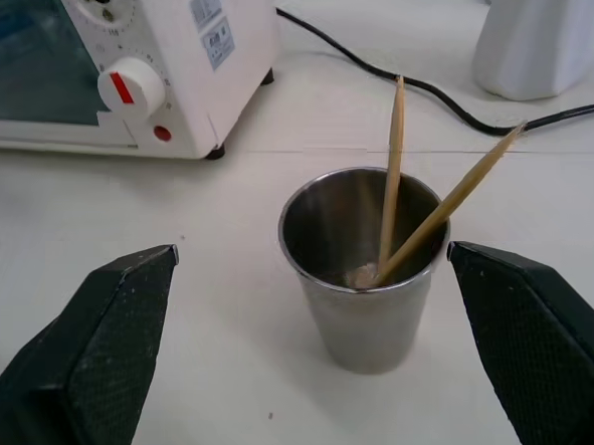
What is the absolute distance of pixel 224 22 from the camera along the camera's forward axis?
297 millimetres

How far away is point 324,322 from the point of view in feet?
0.59

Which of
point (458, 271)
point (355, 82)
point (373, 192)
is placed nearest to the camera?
point (458, 271)

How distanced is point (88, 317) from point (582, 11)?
37.6 centimetres

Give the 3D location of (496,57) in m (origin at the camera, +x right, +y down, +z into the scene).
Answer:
(0.163, -0.135, 0.323)

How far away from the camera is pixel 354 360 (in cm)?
19.4

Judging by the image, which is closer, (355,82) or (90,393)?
(90,393)

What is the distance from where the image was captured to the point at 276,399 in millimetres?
203

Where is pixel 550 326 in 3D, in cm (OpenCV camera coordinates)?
(4.2, 1.7, 6.5)

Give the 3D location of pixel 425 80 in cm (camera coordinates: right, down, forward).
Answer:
(12.4, -13.7, 38.1)

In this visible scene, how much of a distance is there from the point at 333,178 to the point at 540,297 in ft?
0.37

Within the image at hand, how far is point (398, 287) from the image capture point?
138mm

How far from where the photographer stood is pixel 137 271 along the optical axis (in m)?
0.08

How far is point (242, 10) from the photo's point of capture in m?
0.32

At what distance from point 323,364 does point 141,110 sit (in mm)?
201

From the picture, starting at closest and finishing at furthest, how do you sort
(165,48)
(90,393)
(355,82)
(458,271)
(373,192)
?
(90,393)
(458,271)
(373,192)
(165,48)
(355,82)

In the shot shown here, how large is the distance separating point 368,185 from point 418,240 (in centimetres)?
4.7

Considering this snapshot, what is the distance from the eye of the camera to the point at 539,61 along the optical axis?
30.5 cm

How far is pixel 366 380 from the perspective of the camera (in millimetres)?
201

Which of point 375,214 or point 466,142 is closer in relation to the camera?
point 375,214

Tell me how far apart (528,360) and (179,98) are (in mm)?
256

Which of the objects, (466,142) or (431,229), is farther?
(466,142)

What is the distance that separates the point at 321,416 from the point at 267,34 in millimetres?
319
